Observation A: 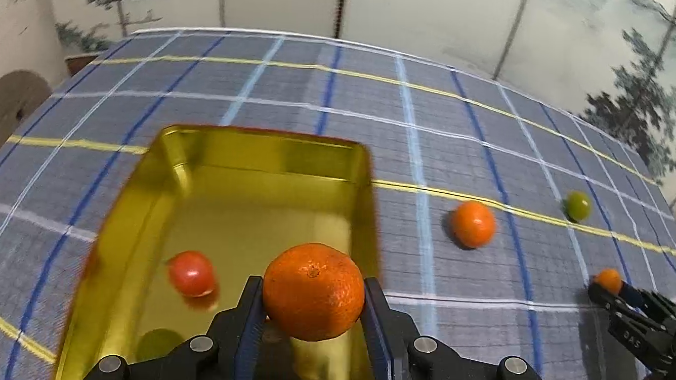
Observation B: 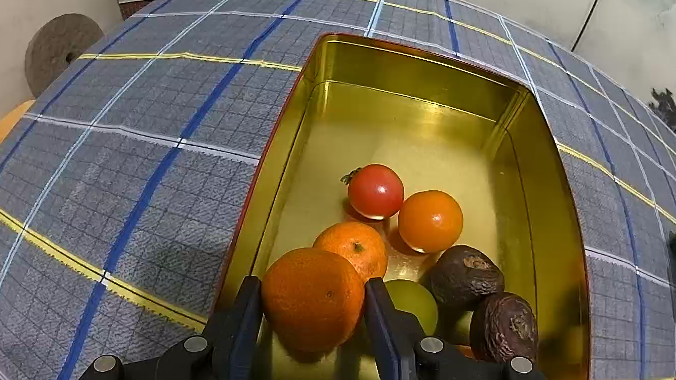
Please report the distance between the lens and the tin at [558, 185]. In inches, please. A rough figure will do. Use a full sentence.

The depth of the tin at [558, 185] is 6 inches.

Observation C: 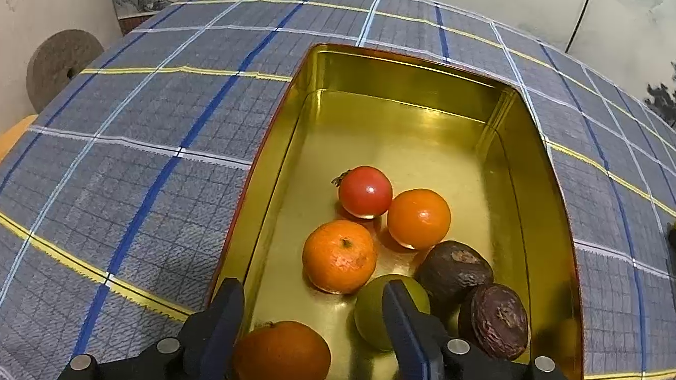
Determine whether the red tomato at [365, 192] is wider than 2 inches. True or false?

False.

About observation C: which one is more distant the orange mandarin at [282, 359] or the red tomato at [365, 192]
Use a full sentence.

Looking at the orange mandarin at [282, 359] and the red tomato at [365, 192], the one further back is the red tomato.

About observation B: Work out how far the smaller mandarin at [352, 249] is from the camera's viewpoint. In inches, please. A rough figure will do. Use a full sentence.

The distance from the camera to the smaller mandarin at [352, 249] is 6 inches.

